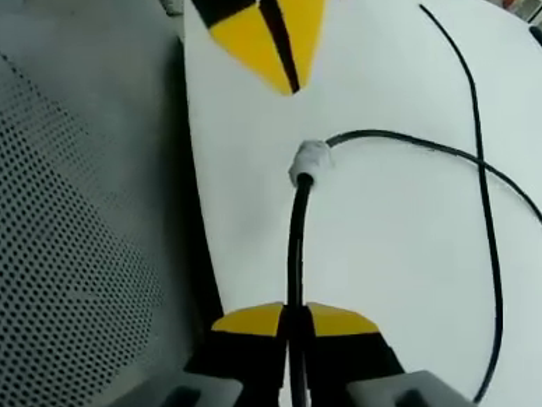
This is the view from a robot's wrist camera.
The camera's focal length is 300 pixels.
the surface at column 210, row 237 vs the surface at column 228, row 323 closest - The surface at column 228, row 323.
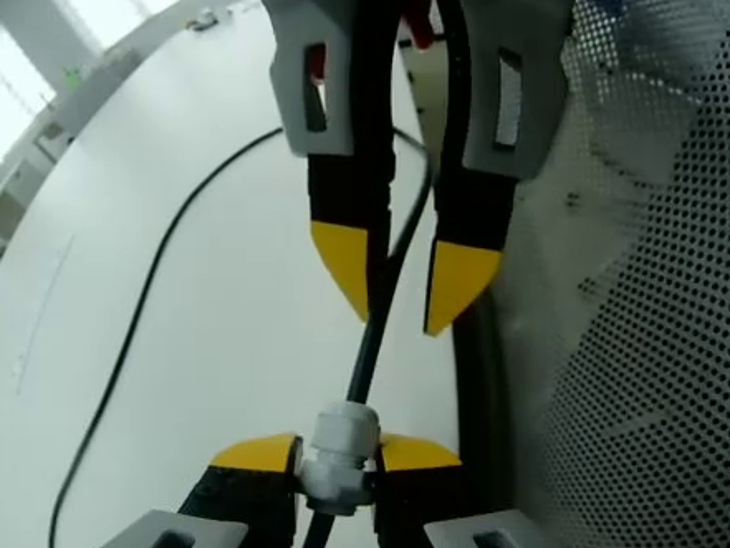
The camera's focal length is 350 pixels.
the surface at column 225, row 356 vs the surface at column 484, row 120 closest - The surface at column 484, row 120.
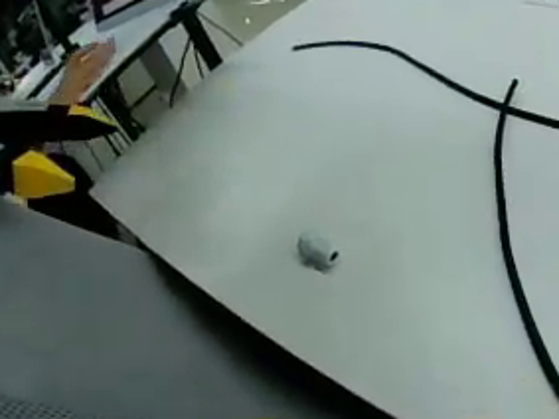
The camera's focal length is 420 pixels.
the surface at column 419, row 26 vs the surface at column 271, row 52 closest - The surface at column 419, row 26.
